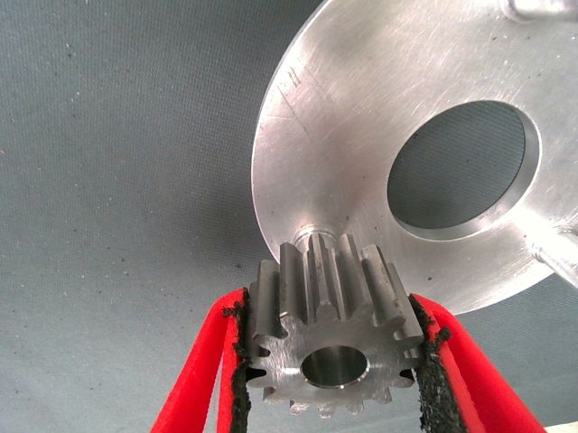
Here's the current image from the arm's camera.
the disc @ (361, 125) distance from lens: 4 inches
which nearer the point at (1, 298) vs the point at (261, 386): The point at (261, 386)
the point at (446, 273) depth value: 5 inches
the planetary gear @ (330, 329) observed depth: 3 inches
